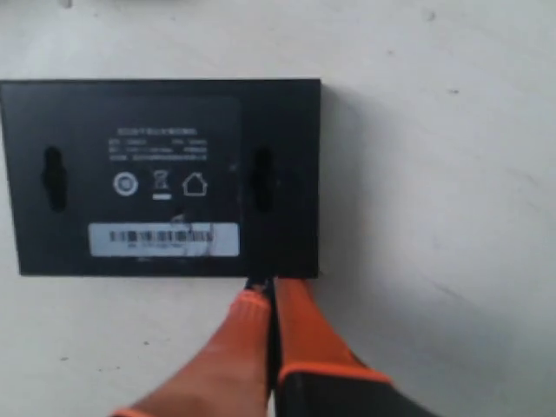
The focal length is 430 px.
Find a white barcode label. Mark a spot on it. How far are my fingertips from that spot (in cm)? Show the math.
Where the fingertips would meet: pixel (274, 305), depth ≈ 12.0 cm
White barcode label: pixel (163, 241), depth ≈ 11.4 cm
Ahead = object depth − fingertip depth = 11.4 − 12.0 = -0.6 cm
Right of the fingertips ≈ -2.9 cm
Down from the fingertips ≈ -1.9 cm
Straight-line distance = √(ahead² + right² + down²) = √((-0.6)² + (-2.9)² + (-1.9)²) = 3.5 cm
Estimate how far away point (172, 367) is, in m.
0.147
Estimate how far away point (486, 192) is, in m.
0.127
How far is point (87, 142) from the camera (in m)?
0.110
